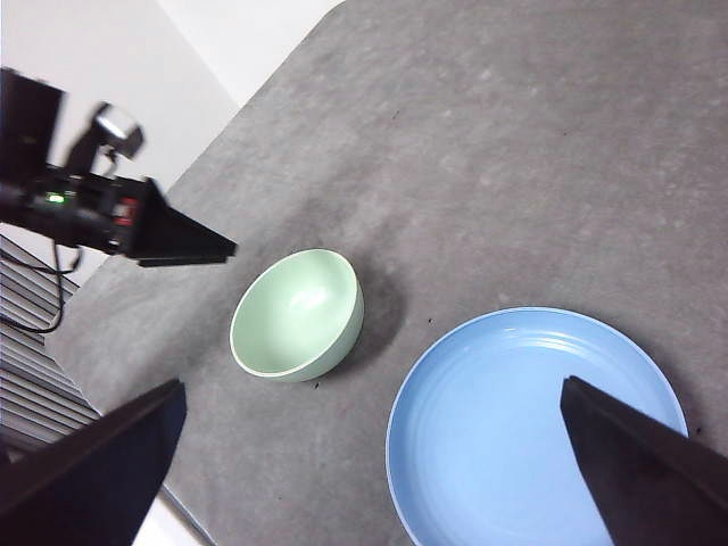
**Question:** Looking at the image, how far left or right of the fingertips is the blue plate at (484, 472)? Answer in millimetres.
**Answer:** right 78

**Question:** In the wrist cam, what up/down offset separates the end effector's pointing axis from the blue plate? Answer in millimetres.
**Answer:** down 194

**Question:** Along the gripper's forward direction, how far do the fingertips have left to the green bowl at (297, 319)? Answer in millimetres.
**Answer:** 375

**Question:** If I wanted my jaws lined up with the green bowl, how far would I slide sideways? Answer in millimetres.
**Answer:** left 79

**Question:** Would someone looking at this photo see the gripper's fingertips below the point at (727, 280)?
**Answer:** yes

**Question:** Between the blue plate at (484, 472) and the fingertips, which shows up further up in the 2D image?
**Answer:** the fingertips

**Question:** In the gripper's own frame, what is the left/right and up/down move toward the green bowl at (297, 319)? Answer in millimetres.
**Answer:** left 79 / down 167

